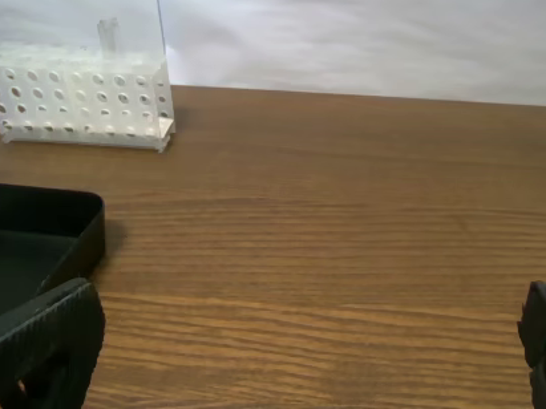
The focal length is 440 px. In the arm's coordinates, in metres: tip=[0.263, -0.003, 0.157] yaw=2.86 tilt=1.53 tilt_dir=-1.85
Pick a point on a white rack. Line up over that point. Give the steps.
White rack: at (71, 96)
Going straight down, the gripper lands: below the picture
Error right in the picture ≈ -0.250 m
Error up in the picture ≈ 0.351 m
Picture right, in the arm's axes = (cos(yaw), sin(yaw)) = (cos(2.86), sin(2.86)) = (-0.961, 0.278)
Picture up, in the arm's axes = (-sin(yaw), cos(yaw)) = (-0.278, -0.961)
Move = error right * picture right + error up * picture up = -0.250 * (-0.961, 0.278) + 0.351 * (-0.278, -0.961) = (0.143, -0.407) m
Goal = tip + move = (0.263, -0.003) + (0.143, -0.407) = (0.406, -0.410) m
Distance to move = sqrt(0.143^2 + (-0.407)^2) = 0.431 m
Already lined up (within 0.02 m)? 0.431 >= 0.02, so no
